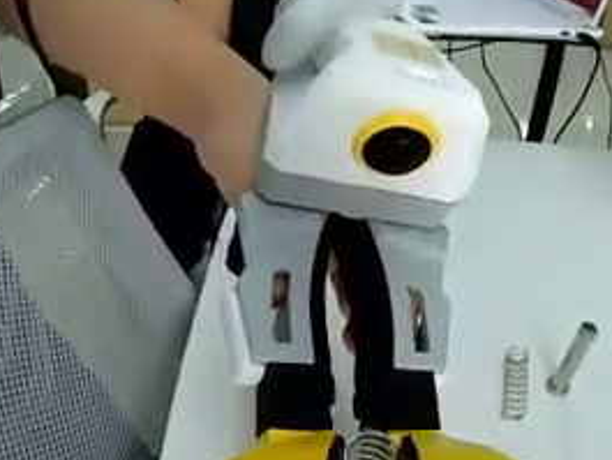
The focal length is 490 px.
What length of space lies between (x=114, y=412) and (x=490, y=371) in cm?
24.9

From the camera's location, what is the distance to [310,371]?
6.27 inches

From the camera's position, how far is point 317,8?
0.473 feet

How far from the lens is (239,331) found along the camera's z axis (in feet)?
0.533

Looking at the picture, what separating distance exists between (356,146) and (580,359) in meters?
0.227

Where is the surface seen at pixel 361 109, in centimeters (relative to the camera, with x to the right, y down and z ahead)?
(1.6, -3.5, 13.9)

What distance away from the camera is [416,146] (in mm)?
147

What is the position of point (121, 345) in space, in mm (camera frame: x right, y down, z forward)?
(-118, 71, 288)

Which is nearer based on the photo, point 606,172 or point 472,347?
point 472,347

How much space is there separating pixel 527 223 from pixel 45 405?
454mm

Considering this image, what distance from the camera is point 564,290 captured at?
1.257 feet

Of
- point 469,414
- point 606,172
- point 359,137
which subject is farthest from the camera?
point 606,172

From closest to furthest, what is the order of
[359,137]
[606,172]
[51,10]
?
1. [359,137]
2. [51,10]
3. [606,172]

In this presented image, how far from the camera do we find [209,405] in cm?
29.0

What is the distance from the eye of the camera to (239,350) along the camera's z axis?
6.33 inches

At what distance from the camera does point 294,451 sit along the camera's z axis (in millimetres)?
101

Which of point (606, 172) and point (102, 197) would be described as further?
point (606, 172)

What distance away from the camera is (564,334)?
13.35 inches

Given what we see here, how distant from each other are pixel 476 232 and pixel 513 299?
9.8cm

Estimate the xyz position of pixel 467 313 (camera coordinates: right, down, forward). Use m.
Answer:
(0.124, 0.064, 0.361)

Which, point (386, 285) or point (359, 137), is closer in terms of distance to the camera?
point (359, 137)

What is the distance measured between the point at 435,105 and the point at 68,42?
20.6cm

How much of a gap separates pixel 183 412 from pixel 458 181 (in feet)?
0.729
